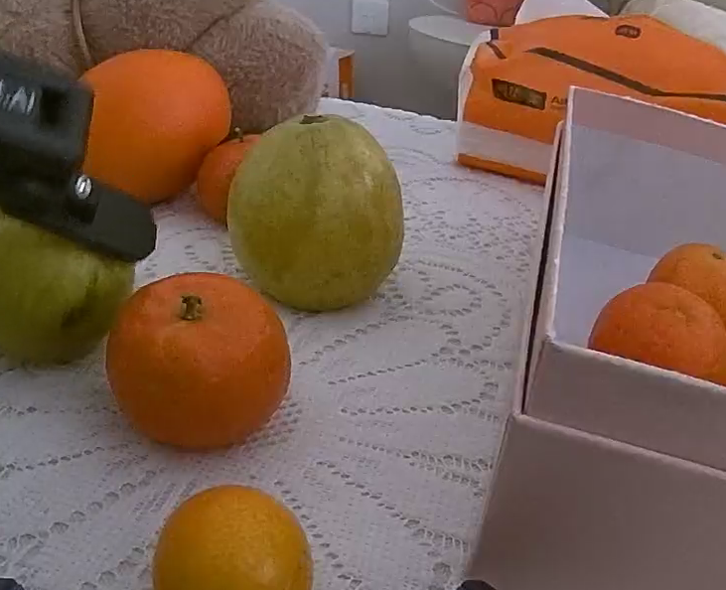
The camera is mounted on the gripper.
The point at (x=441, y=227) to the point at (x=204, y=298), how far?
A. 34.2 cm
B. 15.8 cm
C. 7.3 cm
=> B
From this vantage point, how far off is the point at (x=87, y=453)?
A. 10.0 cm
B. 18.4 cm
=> B
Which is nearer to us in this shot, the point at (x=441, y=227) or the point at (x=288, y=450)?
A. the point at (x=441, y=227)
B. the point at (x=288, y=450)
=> B
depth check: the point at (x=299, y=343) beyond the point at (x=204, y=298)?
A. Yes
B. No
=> A
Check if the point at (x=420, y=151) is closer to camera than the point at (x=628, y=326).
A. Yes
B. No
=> B
